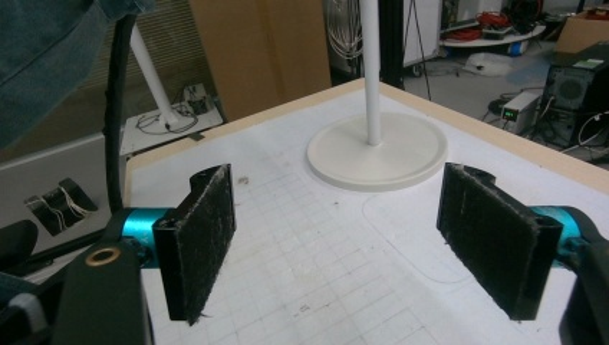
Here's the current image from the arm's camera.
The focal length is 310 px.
<question>Distance of the surface at (332, 329) from camera < 17 inches?</question>
<answer>yes</answer>
<question>For the log: distance between the surface at (276, 243) and the surface at (535, 59)?</question>
<answer>111.1 inches</answer>
<question>What's the range from the camera to the surface at (493, 81)?</question>
<answer>85.7 inches</answer>
<question>Where along the depth axis is the surface at (377, 48), counting from the camera?</question>
<answer>15.6 inches</answer>
